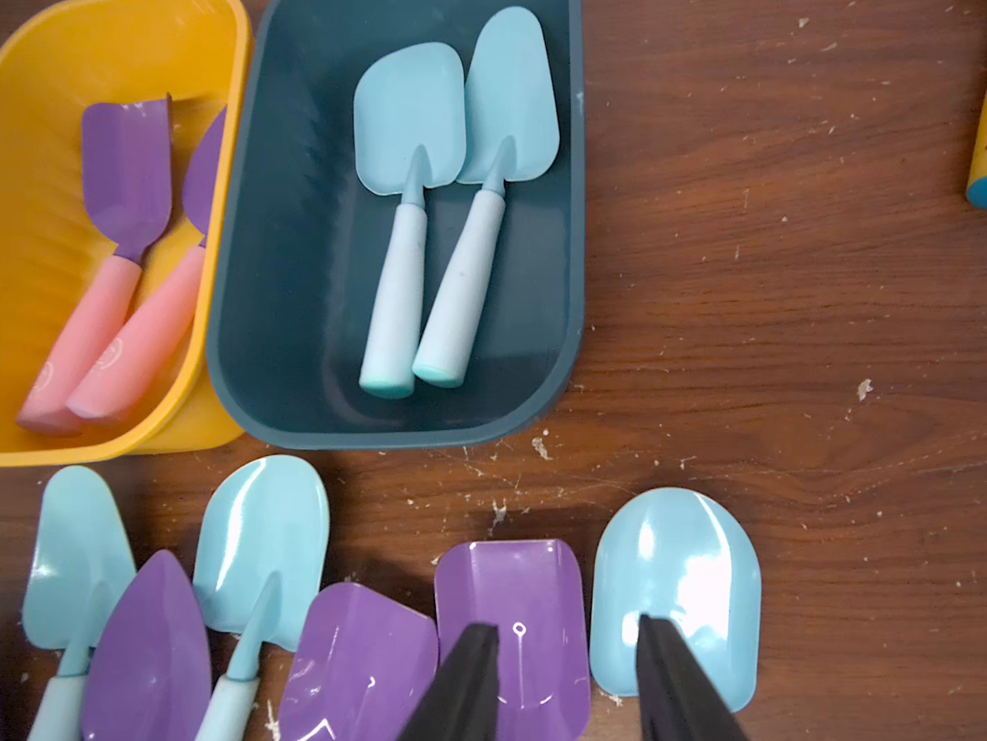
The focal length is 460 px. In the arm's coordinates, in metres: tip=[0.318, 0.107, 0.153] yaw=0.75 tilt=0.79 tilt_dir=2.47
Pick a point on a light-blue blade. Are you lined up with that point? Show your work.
Light-blue blade: at (691, 555)
Spot straight below the gripper: (598, 596)
Gap right in the picture ≈ 0.042 m
Gap up in the picture ≈ 0.017 m
Picture right, in the arm's axes = (cos(yaw), sin(yaw)) = (cos(0.75), sin(0.75)) = (0.732, 0.682)
Picture up, in the arm's axes = (-sin(yaw), cos(yaw)) = (-0.682, 0.732)
Move = gap right × picture right + gap up × picture up = 0.042 × (0.732, 0.682) + 0.017 × (-0.682, 0.732) = (0.019, 0.041) m
Target = tip + move = (0.318, 0.107) + (0.019, 0.041) = (0.337, 0.148) m
Length of the move = √(0.019² + 0.041²) = 0.045 m
Lined up (within 0.02 m)? 0.045 ≥ 0.02, so no
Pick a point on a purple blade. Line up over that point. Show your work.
Purple blade: at (542, 593)
Spot straight below the gripper: (598, 596)
Gap right in the picture ≈ -0.025 m
Gap up in the picture ≈ 0.001 m
Picture right, in the arm's axes = (cos(yaw), sin(yaw)) = (cos(0.75), sin(0.75)) = (0.732, 0.682)
Picture up, in the arm's axes = (-sin(yaw), cos(yaw)) = (-0.682, 0.732)
Move = gap right × picture right + gap up × picture up = -0.025 × (0.732, 0.682) + 0.001 × (-0.682, 0.732) = (-0.019, -0.016) m
Target = tip + move = (0.318, 0.107) + (-0.019, -0.016) = (0.299, 0.091) m
Length of the move = √((-0.019)² + (-0.016)²) = 0.025 m
Already lined up (within 0.02 m)? 0.025 ≥ 0.02, so no
